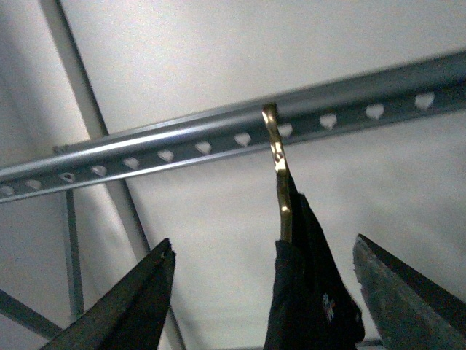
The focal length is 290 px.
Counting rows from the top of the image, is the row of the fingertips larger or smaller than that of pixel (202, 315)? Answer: smaller
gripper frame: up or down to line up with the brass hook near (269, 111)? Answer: down
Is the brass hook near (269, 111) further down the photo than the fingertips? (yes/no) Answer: no
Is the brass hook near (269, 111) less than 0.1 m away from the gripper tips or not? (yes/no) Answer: no
